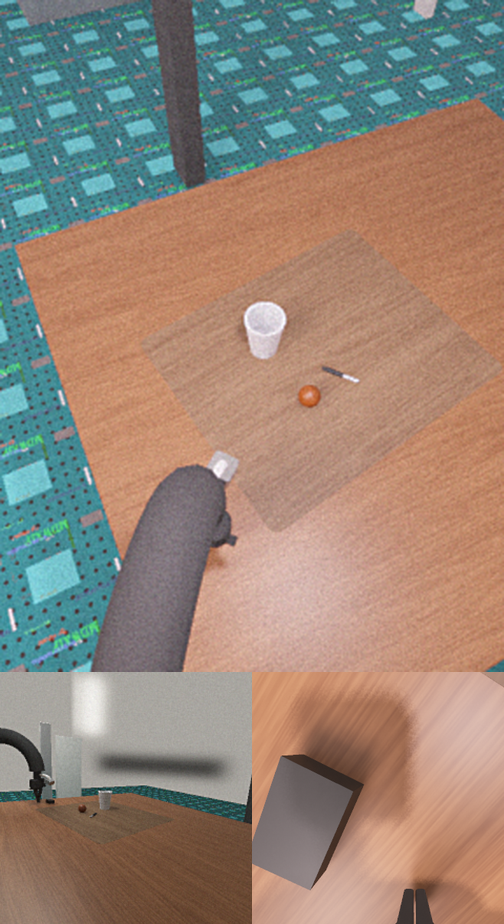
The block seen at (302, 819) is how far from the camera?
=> It's roughly 10.5 cm from the lens.
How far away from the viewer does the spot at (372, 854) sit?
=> The camera is 12.3 cm from the spot at (372, 854).
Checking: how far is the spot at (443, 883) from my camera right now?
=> 12.0 cm.
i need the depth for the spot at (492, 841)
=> Close to 11.3 cm.
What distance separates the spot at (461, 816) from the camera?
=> The camera is 11.3 cm from the spot at (461, 816).
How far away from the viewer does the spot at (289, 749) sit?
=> It's roughly 12.1 cm from the lens.
